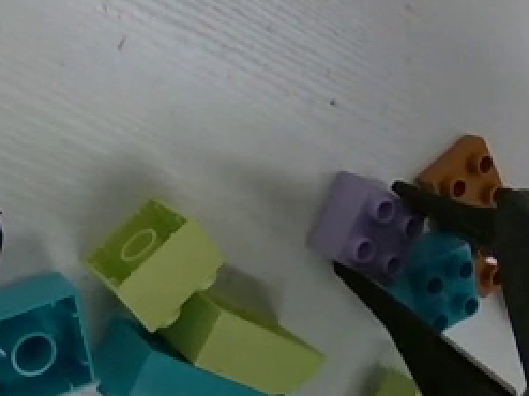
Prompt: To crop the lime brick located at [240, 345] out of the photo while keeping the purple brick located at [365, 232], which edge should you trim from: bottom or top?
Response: bottom

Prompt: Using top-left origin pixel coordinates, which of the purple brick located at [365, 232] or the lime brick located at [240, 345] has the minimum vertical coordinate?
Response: the purple brick

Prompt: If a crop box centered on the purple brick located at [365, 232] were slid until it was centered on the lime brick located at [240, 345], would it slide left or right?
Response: left

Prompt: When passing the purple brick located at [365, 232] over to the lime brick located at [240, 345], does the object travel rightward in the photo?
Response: no

